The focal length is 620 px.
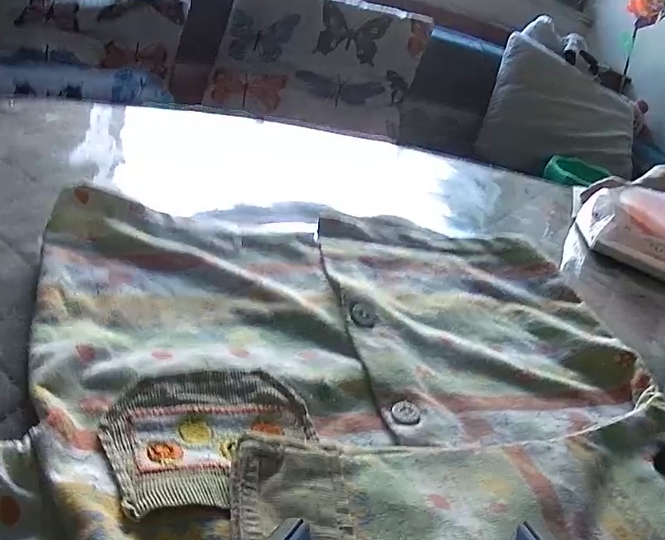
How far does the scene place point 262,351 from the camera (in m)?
0.273

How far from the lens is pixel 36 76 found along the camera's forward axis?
4.790 feet

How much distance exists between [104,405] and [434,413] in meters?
0.139

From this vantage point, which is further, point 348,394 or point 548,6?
point 548,6

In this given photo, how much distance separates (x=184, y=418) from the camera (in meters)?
0.222

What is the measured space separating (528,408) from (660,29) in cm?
263.7

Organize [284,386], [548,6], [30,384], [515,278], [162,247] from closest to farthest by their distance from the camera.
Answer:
1. [30,384]
2. [284,386]
3. [162,247]
4. [515,278]
5. [548,6]

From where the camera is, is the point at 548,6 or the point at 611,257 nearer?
the point at 611,257

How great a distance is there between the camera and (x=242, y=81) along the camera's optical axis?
173.8 centimetres

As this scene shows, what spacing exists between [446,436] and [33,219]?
26.5 cm

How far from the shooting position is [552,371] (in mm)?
322

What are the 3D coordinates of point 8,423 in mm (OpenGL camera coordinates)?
(-123, -51, -201)

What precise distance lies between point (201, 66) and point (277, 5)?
285mm

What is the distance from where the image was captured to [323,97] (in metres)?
1.791

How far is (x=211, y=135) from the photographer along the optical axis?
20.73 inches

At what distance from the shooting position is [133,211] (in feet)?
1.118

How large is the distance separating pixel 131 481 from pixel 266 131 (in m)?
0.426

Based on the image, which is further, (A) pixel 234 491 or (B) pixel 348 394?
(B) pixel 348 394

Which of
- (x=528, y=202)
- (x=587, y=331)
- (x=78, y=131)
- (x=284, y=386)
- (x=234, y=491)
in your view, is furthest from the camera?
(x=528, y=202)

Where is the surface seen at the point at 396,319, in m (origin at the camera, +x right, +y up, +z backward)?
(0.033, -0.026, -0.319)

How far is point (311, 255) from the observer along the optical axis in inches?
14.48

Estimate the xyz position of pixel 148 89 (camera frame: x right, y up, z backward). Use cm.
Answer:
(-51.5, 51.4, -160.4)
